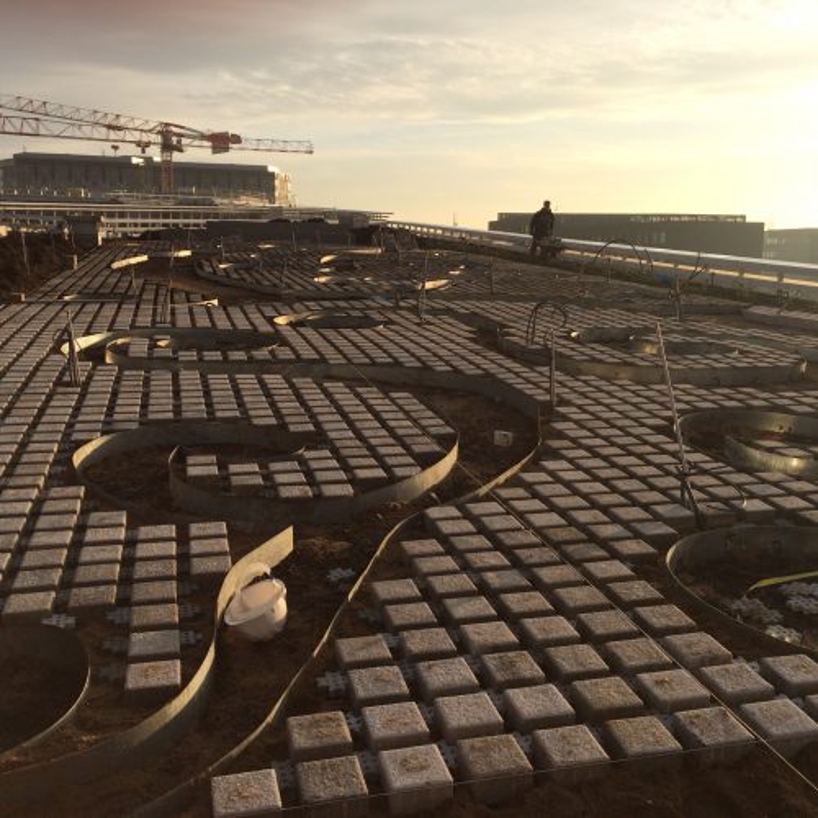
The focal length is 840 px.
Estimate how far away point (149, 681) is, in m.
5.047
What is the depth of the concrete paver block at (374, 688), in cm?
514.8
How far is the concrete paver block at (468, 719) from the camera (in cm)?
483.2
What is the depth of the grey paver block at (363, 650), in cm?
552.7
